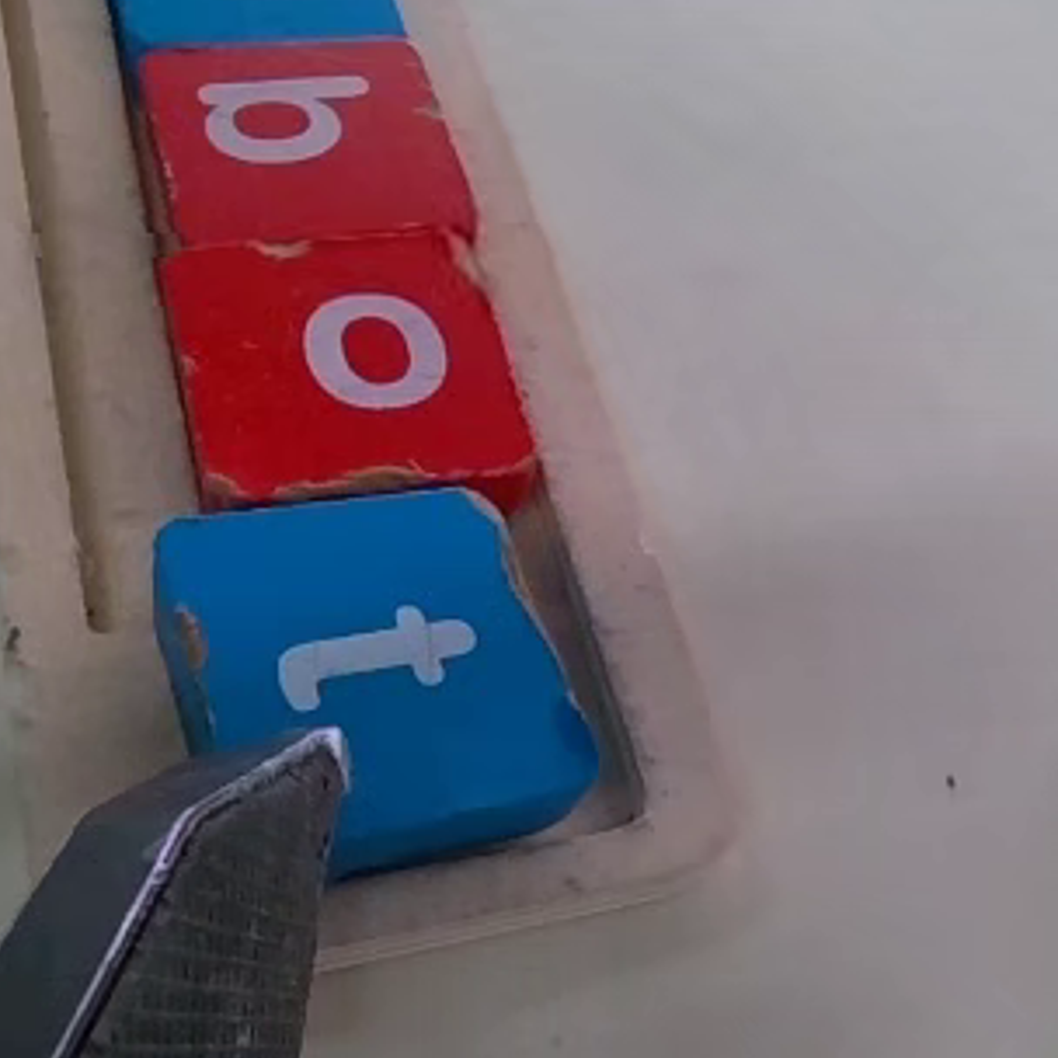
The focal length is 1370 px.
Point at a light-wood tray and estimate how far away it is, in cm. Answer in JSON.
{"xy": [60, 294], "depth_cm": 13.2}
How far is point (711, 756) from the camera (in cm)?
12.4
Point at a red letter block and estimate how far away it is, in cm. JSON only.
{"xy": [346, 367], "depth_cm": 13.0}
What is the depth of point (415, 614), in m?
0.116
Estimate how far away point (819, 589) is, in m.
0.137
